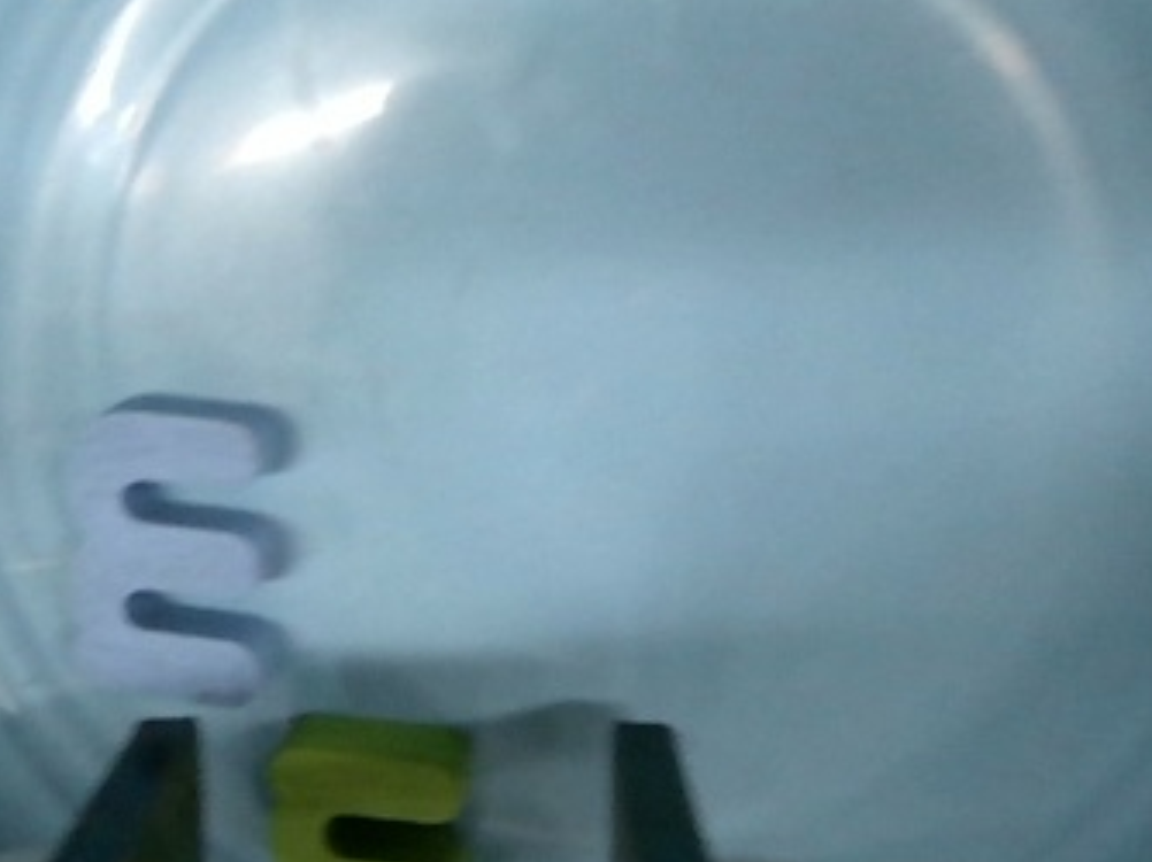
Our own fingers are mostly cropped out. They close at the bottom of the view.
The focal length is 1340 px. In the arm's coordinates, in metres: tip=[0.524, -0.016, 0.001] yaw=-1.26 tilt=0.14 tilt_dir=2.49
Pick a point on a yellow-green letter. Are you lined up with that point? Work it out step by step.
Yellow-green letter: pixel (374, 815)
Where the gripper would land: (399, 840)
Offset right in the image: about -0.004 m
Offset up in the image: about 0.002 m
Image right, in the arm's axes = (cos(yaw), sin(yaw)) = (cos(-1.26), sin(-1.26)) = (0.306, -0.952)
Image up, in the arm's axes = (-sin(yaw), cos(yaw)) = (0.952, 0.306)
Move = offset right * image right + offset up * image up = -0.004 * (0.306, -0.952) + 0.002 * (0.952, 0.306) = (0.001, 0.004) m
New position = tip + move = (0.524, -0.016) + (0.001, 0.004) = (0.525, -0.012) m
Distance to move = sqrt(0.001^2 + 0.004^2) = 0.004 m
Lined up (within 0.02 m)? 0.004 < 0.02, so yes
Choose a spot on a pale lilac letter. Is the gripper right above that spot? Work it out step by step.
Pale lilac letter: pixel (184, 549)
Where the gripper would land: (399, 840)
Offset right in the image: about -0.024 m
Offset up in the image: about 0.038 m
Image right, in the arm's axes = (cos(yaw), sin(yaw)) = (cos(-1.26), sin(-1.26)) = (0.306, -0.952)
Image up, in the arm's axes = (-sin(yaw), cos(yaw)) = (0.952, 0.306)
Move = offset right * image right + offset up * image up = -0.024 * (0.306, -0.952) + 0.038 * (0.952, 0.306) = (0.029, 0.034) m
New position = tip + move = (0.524, -0.016) + (0.029, 0.034) = (0.553, 0.018) m
Distance to move = sqrt(0.029^2 + 0.034^2) = 0.045 m
Lined up (within 0.02 m)? 0.045 >= 0.02, so no
